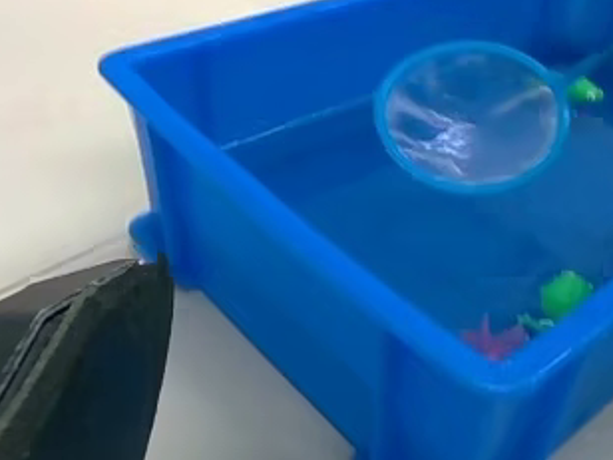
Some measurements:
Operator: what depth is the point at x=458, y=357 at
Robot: about 17.5 centimetres
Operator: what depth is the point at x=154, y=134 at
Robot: about 25.7 centimetres
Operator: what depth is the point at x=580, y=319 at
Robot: about 18.4 centimetres
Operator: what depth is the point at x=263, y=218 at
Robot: about 21.4 centimetres
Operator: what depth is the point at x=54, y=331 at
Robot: about 7.2 centimetres
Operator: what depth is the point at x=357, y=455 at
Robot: about 24.1 centimetres
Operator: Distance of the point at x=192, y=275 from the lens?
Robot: about 29.3 centimetres
